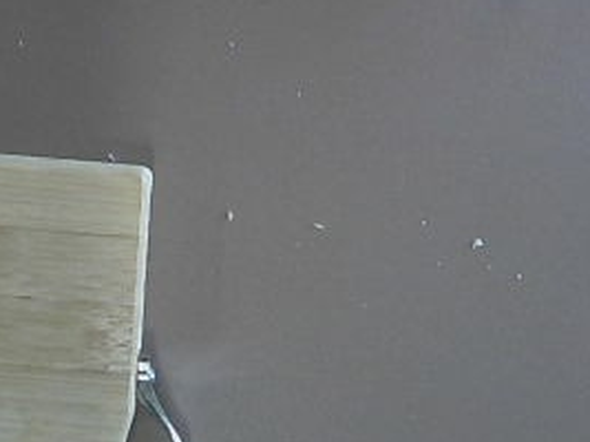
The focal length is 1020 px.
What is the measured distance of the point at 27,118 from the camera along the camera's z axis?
0.324m

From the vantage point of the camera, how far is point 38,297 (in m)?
0.320

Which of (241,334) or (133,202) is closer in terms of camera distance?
(133,202)

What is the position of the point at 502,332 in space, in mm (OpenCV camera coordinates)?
(68, 36, 344)

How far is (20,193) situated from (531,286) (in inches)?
6.57

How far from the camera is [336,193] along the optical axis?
33.2cm

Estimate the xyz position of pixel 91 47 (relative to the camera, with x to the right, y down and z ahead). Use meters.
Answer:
(-0.065, -0.055, 0.319)

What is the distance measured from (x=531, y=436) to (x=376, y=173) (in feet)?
0.340

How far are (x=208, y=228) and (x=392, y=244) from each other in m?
0.060

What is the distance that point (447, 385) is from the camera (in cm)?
34.7

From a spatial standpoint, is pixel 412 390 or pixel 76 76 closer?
pixel 76 76

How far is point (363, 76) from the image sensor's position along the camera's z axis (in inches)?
12.77

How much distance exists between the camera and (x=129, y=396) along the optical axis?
32.9 centimetres

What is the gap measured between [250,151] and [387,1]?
0.065 metres

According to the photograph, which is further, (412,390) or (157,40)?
(412,390)

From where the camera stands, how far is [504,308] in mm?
342

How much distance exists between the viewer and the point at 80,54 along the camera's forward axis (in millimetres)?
320

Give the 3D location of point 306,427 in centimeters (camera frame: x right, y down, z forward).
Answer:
(0.3, 6.9, 34.8)

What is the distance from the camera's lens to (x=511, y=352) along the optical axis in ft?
1.133

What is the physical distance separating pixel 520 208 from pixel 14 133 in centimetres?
16.5

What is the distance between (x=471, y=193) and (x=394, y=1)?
0.067 metres
